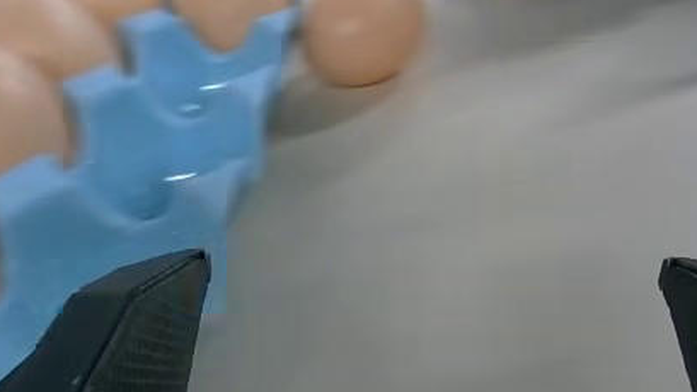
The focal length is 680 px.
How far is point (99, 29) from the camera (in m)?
0.211
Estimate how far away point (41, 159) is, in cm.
16.0
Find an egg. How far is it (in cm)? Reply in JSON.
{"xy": [365, 19], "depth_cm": 23.6}
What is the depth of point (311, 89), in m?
0.266
